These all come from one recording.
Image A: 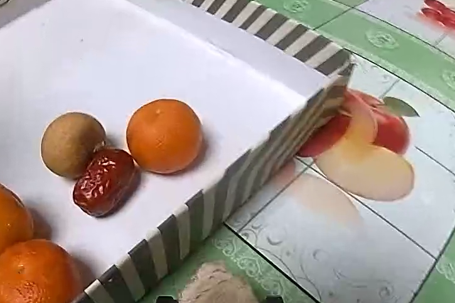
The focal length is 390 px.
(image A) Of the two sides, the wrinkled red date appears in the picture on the left.
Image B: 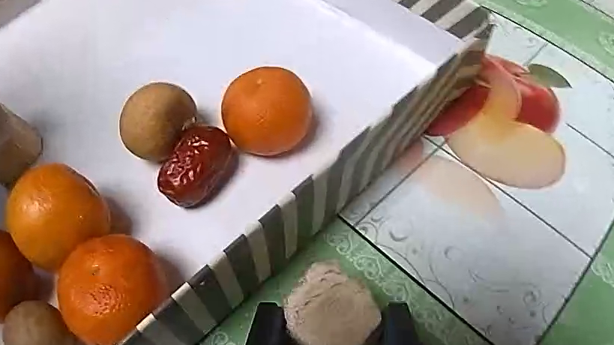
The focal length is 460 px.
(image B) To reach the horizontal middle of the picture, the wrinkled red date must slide right.
